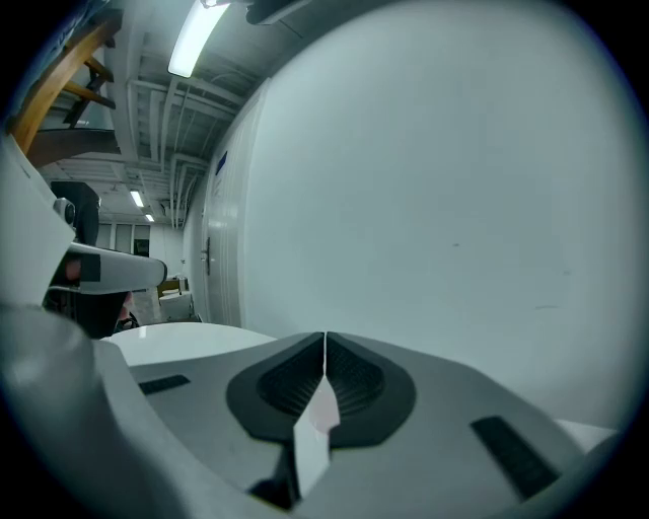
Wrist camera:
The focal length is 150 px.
<question>How far away from the viewer does the spot at (286, 299) sit (cm)?</question>
<answer>47.7 cm</answer>
<question>How far away from the viewer does the spot at (312, 174) sit (cm)?</question>
<answer>39.1 cm</answer>
<question>How far away from the viewer does the spot at (251, 275) sit (cm)?</question>
<answer>61.2 cm</answer>
<question>How far away from the viewer does the spot at (308, 176) sit (cm)?</question>
<answer>39.8 cm</answer>
<question>How far away from the viewer does the spot at (372, 133) sit (cm)?</question>
<answer>28.4 cm</answer>
<question>How far away from the viewer does the spot at (412, 194) sit (cm)?</question>
<answer>25.3 cm</answer>
